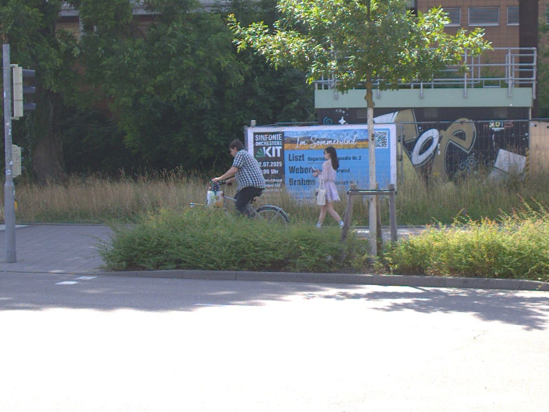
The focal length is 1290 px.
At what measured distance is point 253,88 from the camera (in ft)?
119

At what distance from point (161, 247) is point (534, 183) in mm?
10907

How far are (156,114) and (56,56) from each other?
7111 mm

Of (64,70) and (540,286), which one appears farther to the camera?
(64,70)

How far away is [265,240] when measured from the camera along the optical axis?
18281mm

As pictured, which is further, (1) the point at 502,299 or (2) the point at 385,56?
(2) the point at 385,56

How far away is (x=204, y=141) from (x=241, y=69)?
5632 millimetres

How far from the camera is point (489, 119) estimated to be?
91.8 ft

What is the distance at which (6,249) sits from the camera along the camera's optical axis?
2251 centimetres

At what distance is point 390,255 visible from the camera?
18.4 meters

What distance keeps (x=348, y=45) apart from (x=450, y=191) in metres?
8.81

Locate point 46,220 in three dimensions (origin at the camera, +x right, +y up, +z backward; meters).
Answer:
(-4.89, -0.31, -27.63)

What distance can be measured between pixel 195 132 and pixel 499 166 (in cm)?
1100

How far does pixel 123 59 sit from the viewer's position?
29656 mm

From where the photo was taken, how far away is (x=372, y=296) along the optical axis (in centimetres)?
1585

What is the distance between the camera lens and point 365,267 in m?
18.0

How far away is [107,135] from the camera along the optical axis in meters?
40.5

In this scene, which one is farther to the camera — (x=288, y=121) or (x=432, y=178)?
(x=288, y=121)

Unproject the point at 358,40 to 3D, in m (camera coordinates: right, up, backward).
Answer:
(1.12, 2.19, -17.22)

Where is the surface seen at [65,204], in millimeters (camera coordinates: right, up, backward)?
(-4705, 40, -28971)

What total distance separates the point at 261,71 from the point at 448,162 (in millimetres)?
9467

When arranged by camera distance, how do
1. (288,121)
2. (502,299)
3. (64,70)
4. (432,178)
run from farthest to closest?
(288,121)
(64,70)
(432,178)
(502,299)

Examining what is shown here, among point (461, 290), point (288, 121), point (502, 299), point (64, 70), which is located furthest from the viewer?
point (288, 121)
